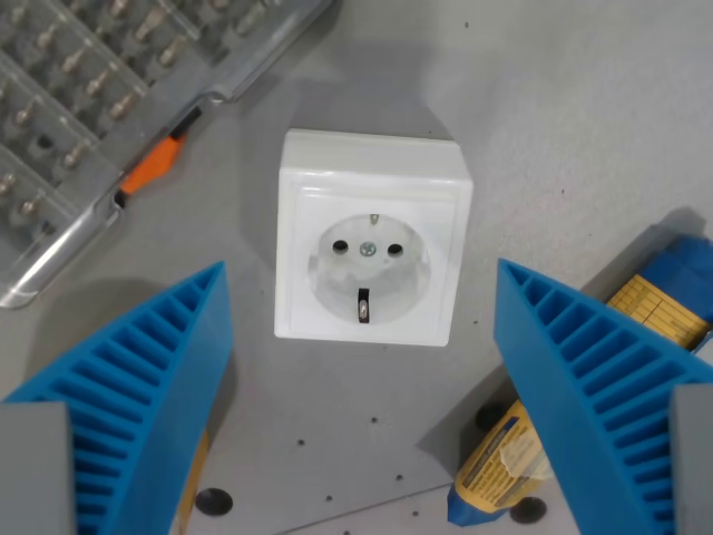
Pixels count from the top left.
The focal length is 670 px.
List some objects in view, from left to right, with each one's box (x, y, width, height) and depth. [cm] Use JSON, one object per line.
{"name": "clear plastic organizer case", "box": [0, 0, 331, 308], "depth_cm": 22.3}
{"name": "orange black tool", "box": [116, 107, 86, 99], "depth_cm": 23.1}
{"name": "white power socket", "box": [275, 129, 197, 217], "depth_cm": 22.9}

